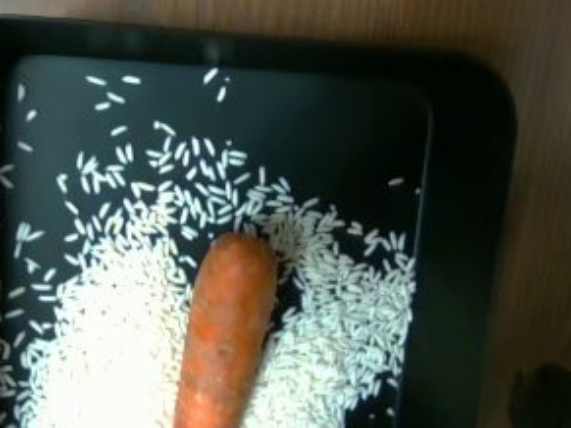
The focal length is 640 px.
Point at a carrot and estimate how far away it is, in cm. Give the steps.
Position in the image: (236, 283)
Endpoints: (181, 377), (249, 389)
Size in pixels = √((249 - 181)² + (389 - 377)²) = 69 px
True size ≈ 2.4 cm
Depth = focal length · true size / size in pixels = 640 · 2.4 / 69 = 22.3 cm
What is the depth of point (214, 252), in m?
0.225
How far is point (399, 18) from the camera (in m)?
0.240
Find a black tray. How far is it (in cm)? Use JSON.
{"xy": [428, 93], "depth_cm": 24.1}
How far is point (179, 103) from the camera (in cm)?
23.0
